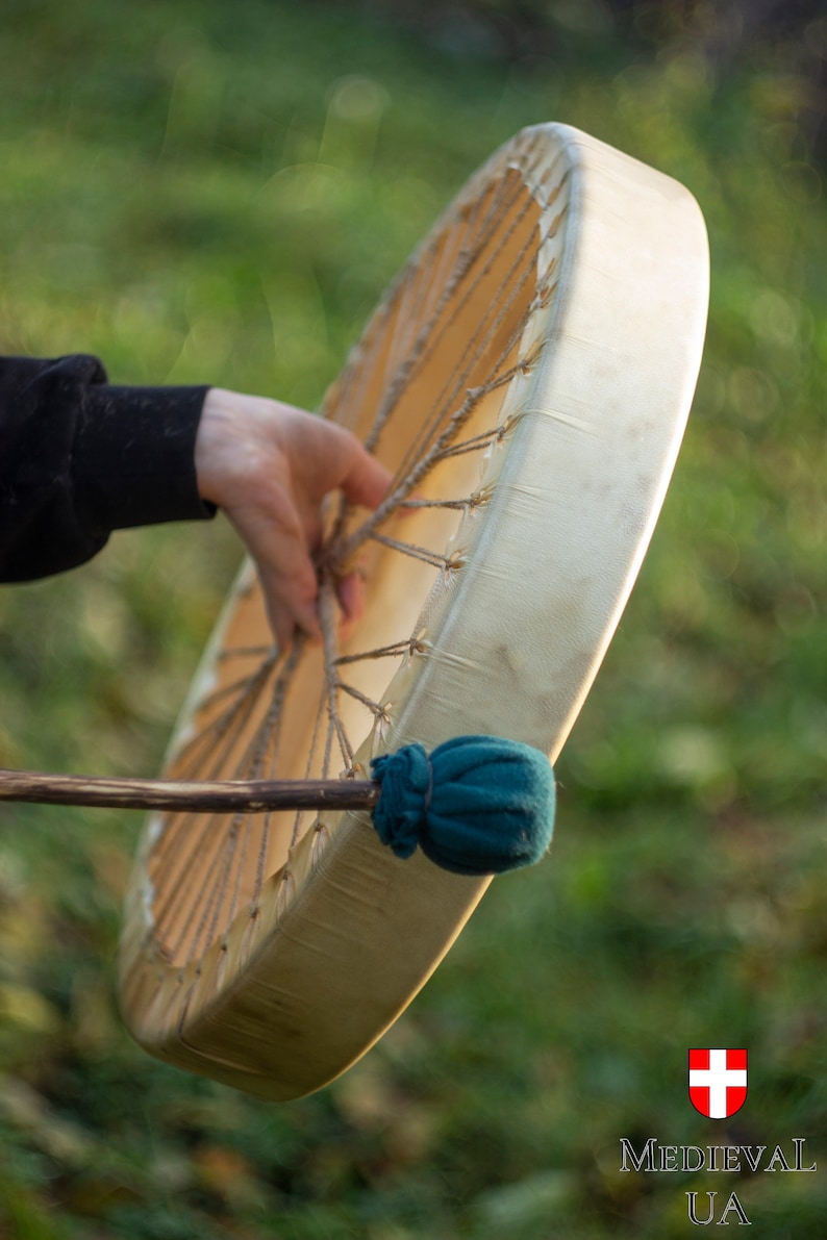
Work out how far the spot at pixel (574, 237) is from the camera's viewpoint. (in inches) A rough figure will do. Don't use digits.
thirty-six inches

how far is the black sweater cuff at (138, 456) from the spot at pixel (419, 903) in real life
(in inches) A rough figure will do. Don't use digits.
thirteen inches

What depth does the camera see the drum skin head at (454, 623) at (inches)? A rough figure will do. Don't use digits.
thirty-four inches

